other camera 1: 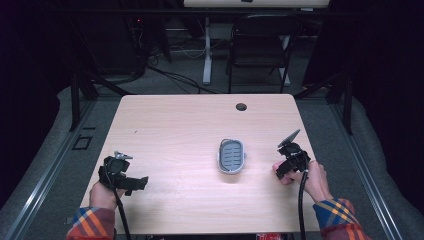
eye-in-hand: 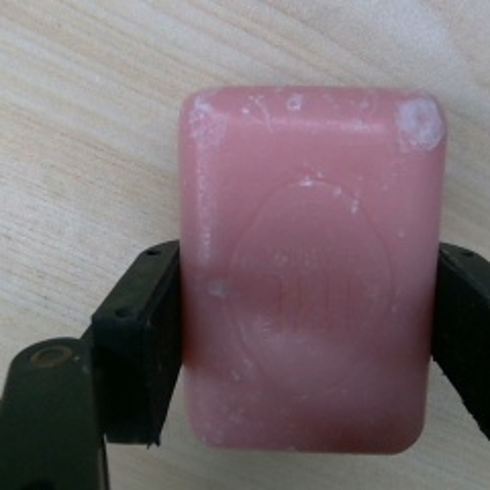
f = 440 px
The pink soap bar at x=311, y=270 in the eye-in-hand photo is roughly 4.7 centimeters across.
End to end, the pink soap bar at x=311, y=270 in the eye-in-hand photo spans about 6.8 centimeters.
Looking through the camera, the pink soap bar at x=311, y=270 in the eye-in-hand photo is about 7.9 centimeters away.
